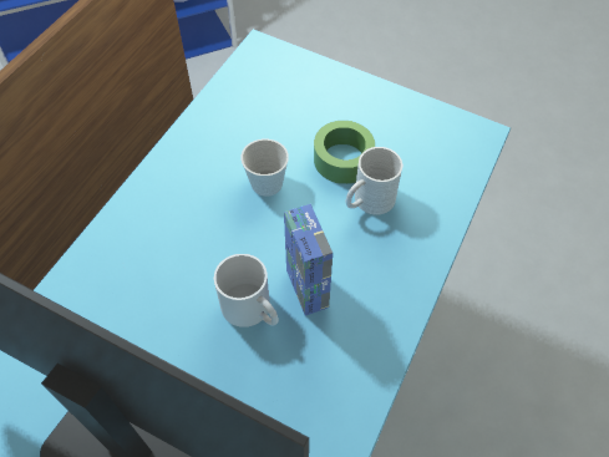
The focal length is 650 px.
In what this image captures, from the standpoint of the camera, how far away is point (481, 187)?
1.18 meters

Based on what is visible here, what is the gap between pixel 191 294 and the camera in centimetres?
106.4

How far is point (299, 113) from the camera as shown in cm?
127.3

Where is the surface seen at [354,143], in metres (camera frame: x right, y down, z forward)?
(0.094, -0.160, 1.221)

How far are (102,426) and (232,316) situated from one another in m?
0.30

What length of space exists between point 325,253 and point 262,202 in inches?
11.44

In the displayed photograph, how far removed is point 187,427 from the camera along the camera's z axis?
0.65 meters

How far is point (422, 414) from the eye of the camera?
6.017 ft

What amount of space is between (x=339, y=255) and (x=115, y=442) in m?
0.46

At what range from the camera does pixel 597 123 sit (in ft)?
7.98

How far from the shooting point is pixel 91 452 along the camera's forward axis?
3.033ft

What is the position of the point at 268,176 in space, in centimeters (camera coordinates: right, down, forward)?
(-5.9, -8.7, 109.9)

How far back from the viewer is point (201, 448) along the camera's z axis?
2.323 ft

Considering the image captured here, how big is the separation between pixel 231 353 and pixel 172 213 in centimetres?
28.0

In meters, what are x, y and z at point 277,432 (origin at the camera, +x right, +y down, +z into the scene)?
(-0.020, 0.149, 0.480)

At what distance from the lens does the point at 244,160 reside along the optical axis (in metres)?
1.13
